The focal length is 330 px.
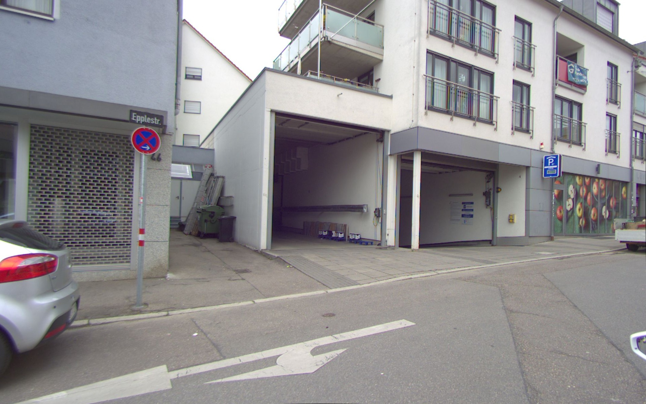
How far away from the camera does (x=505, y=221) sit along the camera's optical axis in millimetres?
16146

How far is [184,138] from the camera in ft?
92.4

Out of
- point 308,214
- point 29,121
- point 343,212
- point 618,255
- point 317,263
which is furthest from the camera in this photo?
point 308,214

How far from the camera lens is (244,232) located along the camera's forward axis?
12385mm

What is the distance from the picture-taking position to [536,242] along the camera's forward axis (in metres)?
15.0

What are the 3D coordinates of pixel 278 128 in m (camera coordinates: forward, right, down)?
(14.82, -2.10, -3.25)

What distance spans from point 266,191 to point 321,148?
8.11 metres

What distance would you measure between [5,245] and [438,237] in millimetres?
19477

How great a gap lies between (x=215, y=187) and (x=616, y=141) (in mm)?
22974

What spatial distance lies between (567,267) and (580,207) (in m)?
12.2

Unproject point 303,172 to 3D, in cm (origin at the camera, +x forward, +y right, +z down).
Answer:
(2059, -135, -189)

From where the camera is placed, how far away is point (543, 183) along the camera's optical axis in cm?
1592

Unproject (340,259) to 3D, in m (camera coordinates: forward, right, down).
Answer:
(9.15, 0.42, 1.46)

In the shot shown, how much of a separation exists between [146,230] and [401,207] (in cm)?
1819

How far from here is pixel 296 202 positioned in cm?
2138

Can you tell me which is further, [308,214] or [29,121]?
[308,214]

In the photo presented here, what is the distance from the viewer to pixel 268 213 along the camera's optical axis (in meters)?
11.2

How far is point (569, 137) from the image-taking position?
1728cm

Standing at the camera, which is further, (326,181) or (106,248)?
(326,181)

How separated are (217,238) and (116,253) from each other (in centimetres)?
661

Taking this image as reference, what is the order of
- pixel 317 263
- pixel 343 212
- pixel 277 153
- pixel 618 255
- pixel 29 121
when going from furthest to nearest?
pixel 277 153
pixel 343 212
pixel 618 255
pixel 317 263
pixel 29 121

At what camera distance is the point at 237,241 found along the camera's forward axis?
43.5ft

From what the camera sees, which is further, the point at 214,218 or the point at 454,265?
the point at 214,218
